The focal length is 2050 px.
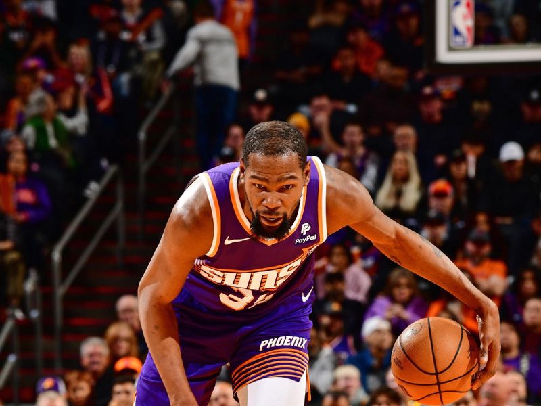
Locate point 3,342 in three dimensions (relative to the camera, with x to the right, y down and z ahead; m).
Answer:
(-2.34, 1.22, 17.98)

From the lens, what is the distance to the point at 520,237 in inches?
688

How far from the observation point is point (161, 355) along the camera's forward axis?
8.25 meters

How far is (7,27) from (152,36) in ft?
5.63

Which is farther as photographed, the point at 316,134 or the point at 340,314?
the point at 316,134

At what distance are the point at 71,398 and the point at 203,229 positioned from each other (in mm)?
7755

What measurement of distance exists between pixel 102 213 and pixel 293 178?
13.9m

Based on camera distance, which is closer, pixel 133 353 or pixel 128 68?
pixel 133 353

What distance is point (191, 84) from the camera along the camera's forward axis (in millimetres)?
23687

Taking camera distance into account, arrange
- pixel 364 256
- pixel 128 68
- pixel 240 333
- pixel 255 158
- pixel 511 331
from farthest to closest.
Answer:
pixel 128 68
pixel 364 256
pixel 511 331
pixel 240 333
pixel 255 158

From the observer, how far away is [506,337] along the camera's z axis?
15.4m

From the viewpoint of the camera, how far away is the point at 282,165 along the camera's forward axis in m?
7.76

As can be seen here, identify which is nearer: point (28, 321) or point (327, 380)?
point (327, 380)

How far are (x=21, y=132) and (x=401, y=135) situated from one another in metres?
3.90

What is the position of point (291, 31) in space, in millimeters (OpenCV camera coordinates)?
(251, -2023, 24250)

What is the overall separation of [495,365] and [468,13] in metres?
4.96

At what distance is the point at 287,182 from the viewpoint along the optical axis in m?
7.80

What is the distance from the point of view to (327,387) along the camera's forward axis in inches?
618

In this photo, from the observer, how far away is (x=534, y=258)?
17.1 meters

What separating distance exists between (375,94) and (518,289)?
179 inches

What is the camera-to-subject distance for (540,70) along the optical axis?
1330 centimetres

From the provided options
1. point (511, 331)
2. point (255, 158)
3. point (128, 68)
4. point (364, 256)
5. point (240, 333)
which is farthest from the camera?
point (128, 68)

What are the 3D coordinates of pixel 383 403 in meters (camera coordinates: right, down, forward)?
(0.76, 1.35, 13.85)
